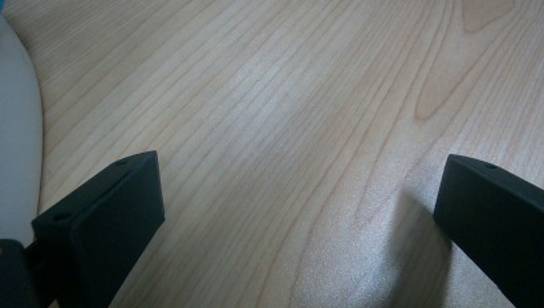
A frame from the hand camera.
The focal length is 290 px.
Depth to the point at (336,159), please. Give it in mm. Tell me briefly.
The point at (336,159) is at a depth of 108 mm.

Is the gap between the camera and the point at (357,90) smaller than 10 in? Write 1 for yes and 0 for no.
1

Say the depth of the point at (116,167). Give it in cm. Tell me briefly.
Along the camera's viewing axis, the point at (116,167) is 7.6 cm out.

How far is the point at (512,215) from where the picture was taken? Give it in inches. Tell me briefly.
The range from the camera to the point at (512,215) is 2.5 in.

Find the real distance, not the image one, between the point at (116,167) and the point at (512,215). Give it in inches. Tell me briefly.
The straight-line distance between the point at (116,167) and the point at (512,215) is 3.8 in.

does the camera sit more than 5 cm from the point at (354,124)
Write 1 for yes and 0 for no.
1

